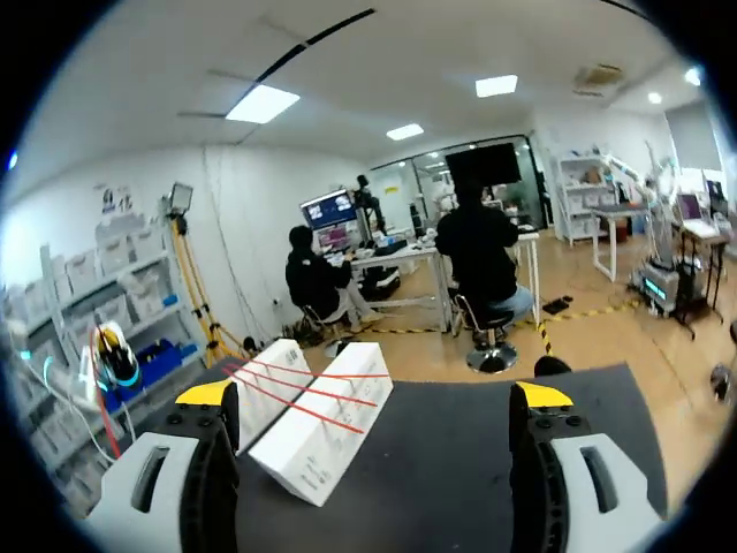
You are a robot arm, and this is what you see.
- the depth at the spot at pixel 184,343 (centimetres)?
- ~172.7 centimetres
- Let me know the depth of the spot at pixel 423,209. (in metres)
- ~5.738 metres
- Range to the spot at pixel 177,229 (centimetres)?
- ~144.6 centimetres
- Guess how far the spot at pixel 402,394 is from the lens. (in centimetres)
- ~42.0 centimetres
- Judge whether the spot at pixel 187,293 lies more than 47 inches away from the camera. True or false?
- true
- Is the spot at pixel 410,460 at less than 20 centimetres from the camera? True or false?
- false
